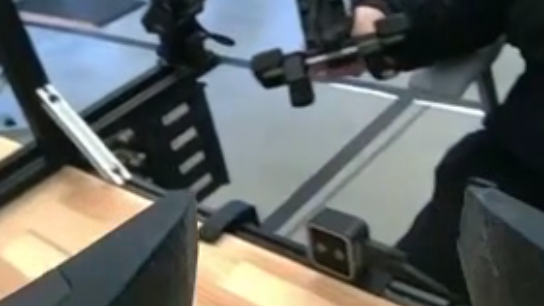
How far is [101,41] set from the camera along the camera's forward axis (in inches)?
152.71

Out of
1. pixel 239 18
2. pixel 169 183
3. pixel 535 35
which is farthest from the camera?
pixel 239 18

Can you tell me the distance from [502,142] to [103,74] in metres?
2.852

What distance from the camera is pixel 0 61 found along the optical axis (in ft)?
2.341

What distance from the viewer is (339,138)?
239.1 centimetres

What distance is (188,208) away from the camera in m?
0.099

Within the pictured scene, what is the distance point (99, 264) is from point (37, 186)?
2.454 ft

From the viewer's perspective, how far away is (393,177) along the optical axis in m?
2.117

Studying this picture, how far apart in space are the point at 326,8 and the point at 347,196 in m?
1.477

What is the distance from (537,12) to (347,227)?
1.279ft

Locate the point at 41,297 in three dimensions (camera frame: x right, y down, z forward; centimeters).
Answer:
(-2.5, 1.5, 6.8)

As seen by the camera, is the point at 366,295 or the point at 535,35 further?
the point at 535,35

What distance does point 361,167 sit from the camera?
2196 mm

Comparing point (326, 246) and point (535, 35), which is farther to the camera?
point (535, 35)

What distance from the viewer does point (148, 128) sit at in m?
0.891

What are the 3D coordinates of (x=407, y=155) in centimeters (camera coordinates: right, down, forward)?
(47.0, 0.7, 219.8)

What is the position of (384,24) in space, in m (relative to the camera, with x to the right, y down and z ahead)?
(0.117, -0.135, 0.647)

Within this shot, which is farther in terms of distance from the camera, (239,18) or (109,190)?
(239,18)

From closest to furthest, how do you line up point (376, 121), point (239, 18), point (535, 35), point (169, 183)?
point (535, 35), point (169, 183), point (376, 121), point (239, 18)

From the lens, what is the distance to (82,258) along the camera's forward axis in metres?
0.078

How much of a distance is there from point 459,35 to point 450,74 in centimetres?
10.5

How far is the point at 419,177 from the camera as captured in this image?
2.088 m

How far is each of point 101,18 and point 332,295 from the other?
409.8 cm
